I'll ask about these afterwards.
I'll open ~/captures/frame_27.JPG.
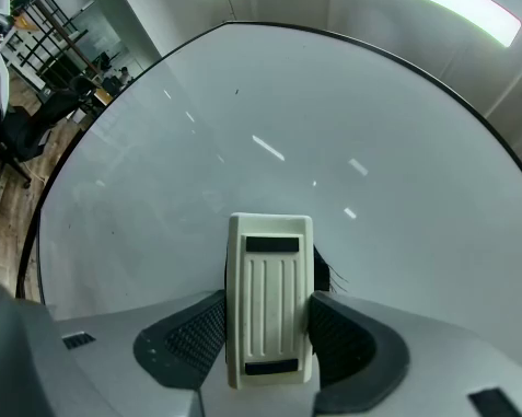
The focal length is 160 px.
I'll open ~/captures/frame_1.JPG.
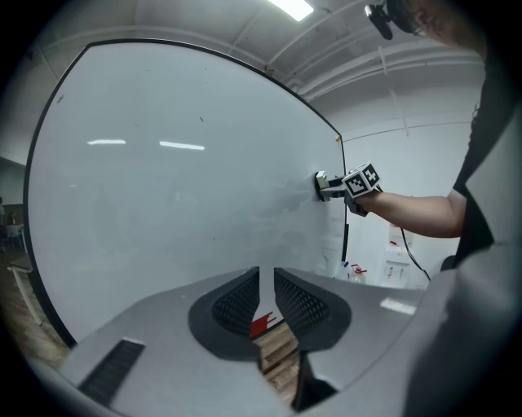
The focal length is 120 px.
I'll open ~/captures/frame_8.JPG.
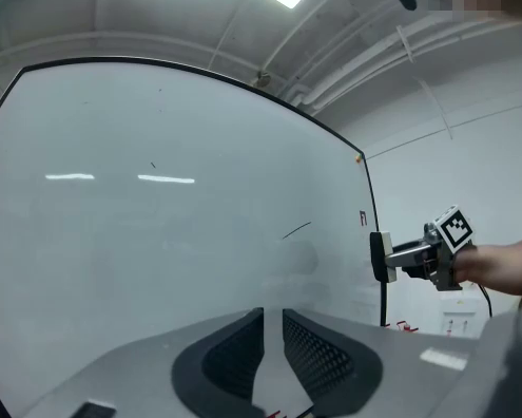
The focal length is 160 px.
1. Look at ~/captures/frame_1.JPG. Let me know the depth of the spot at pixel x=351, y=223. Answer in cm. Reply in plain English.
Roughly 134.3 centimeters from the viewpoint.
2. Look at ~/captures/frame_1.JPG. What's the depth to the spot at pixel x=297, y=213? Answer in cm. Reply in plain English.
Maybe 39.1 centimeters.
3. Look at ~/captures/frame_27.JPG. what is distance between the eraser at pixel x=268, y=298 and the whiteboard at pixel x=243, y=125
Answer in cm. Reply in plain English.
Best guess: 17.9 centimeters.
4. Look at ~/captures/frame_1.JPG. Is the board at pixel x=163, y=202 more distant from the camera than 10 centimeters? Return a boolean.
true
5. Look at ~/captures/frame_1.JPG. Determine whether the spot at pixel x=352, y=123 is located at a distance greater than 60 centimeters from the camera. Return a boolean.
true
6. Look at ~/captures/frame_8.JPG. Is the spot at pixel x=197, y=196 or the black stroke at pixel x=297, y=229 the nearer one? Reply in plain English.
Pretty sure it's the spot at pixel x=197, y=196.
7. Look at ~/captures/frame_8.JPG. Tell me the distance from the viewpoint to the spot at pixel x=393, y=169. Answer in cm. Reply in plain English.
Looks like 128.9 centimeters.
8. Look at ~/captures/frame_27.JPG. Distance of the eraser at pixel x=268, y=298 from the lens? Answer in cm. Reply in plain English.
I'd estimate 8.7 centimeters.
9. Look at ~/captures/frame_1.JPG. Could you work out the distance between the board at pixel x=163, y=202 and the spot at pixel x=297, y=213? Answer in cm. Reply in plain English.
Somewhere around 35.8 centimeters.
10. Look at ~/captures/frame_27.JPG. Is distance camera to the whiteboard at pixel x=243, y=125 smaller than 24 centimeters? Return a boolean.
true
